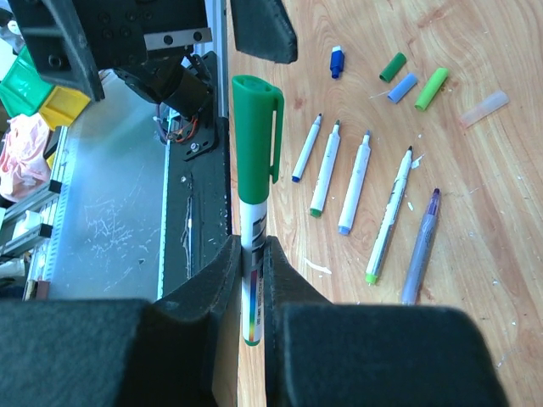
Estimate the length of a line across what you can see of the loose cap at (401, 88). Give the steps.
True size ≈ 3.3 cm
Opposite edges: (390, 100), (415, 75)
Apparent size = √((415 − 390)² + (100 − 75)²) = 35 px
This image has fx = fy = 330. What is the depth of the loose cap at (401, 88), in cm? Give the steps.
Distance = focal length × true size / apparent size = 330 × 3.3 / 35 = 31.1 cm
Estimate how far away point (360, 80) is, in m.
0.376
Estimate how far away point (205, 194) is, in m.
0.464
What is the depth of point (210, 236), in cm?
43.5
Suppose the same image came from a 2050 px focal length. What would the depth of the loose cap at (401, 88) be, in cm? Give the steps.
Distance = focal length × true size / apparent size = 2050 × 3.3 / 35 = 193.3 cm
